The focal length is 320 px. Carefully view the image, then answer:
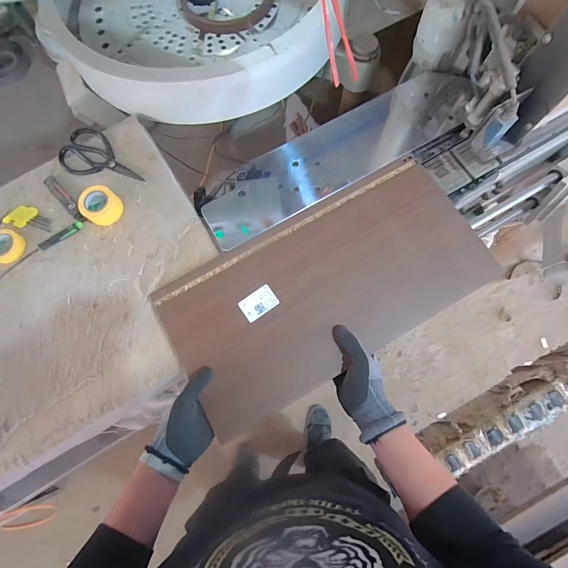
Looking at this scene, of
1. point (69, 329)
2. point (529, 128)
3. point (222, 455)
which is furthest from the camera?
point (222, 455)

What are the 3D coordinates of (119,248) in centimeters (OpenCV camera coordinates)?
(-30.8, -6.7, 60.3)

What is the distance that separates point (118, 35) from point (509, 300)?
1.747 meters

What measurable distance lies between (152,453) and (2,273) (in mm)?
455

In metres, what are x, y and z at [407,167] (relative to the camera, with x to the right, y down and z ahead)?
(0.228, -0.215, 0.597)

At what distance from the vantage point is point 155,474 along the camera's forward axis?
444 mm

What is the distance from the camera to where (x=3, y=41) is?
1.756 m

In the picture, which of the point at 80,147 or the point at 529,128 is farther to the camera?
the point at 80,147

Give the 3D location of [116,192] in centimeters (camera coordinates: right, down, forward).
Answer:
(-32.6, -17.9, 63.1)

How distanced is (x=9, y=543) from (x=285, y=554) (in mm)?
2215

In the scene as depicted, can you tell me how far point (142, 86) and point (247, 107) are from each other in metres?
0.209

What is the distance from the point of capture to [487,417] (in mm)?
530

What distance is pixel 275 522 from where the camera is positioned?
32.6 cm

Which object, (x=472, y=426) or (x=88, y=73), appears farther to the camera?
(x=88, y=73)

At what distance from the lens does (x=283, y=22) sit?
27.60 inches

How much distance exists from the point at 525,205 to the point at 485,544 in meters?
0.685

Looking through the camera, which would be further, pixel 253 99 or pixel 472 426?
pixel 253 99

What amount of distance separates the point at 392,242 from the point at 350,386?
25.6 centimetres

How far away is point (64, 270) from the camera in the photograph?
0.599 m

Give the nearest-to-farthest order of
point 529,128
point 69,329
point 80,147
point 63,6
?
point 529,128 < point 69,329 < point 80,147 < point 63,6

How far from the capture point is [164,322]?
54.9 cm

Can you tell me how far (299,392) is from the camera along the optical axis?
1.700ft

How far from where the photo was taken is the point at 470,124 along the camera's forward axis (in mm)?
556
